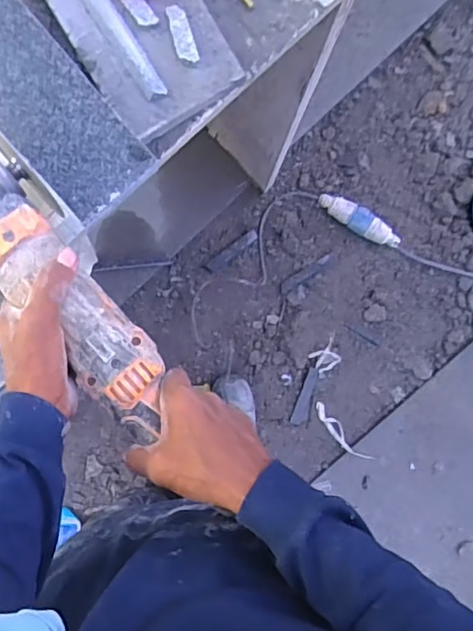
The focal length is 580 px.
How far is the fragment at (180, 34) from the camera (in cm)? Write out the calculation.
Endpoints: (173, 5), (190, 63)
Physical size ≈ 5.8 cm
Size in the image = √((190 - 173)² + (63 - 5)²) = 60 px
Depth = focal length · physical size / size in the image = 580 · 5.8 / 60 = 56.1 cm
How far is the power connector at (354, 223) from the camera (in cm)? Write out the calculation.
Endpoints: (319, 196), (399, 244)
Physical size ≈ 21.2 cm
Size in the image = √((399 - 319)² + (244 - 196)²) = 93 px
Depth = focal length · physical size / size in the image = 580 · 21.2 / 93 = 132.2 cm
